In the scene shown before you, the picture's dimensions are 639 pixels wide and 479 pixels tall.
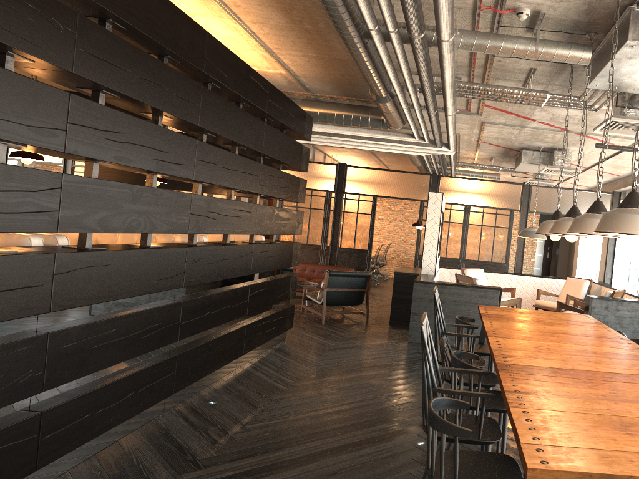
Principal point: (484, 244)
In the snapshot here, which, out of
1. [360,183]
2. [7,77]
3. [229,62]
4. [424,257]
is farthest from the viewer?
[360,183]

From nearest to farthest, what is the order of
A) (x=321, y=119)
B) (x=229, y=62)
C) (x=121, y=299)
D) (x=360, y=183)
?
(x=121, y=299), (x=229, y=62), (x=321, y=119), (x=360, y=183)

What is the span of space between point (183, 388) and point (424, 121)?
11.8 feet

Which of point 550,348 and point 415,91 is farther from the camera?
point 415,91

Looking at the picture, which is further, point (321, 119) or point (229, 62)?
point (321, 119)

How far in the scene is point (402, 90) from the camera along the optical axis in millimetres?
4812

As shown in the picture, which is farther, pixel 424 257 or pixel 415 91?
pixel 424 257

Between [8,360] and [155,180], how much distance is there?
1.50 m

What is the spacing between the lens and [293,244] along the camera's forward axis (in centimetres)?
613

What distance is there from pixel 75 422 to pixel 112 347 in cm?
43

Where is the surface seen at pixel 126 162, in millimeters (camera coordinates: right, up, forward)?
(-2035, 469, 2956)

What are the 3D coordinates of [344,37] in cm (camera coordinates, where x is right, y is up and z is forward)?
(-100, 147, 369)

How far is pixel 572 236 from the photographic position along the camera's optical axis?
154 inches

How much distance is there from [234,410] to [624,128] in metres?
4.34

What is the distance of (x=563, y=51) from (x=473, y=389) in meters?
2.48

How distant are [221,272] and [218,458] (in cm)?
170

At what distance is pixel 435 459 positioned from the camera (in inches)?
91.1

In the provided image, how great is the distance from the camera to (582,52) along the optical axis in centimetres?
380

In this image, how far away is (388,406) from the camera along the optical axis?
432 cm

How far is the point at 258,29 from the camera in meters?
4.54

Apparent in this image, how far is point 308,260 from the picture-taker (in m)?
12.0

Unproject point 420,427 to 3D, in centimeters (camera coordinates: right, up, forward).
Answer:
(-48, -138, 392)

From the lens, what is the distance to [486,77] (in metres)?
5.25
